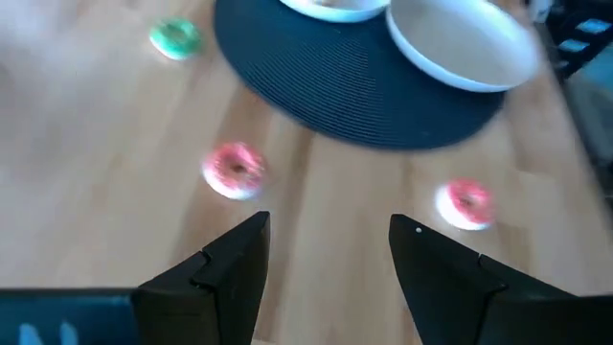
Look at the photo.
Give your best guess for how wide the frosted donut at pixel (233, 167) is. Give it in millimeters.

49 millimeters.

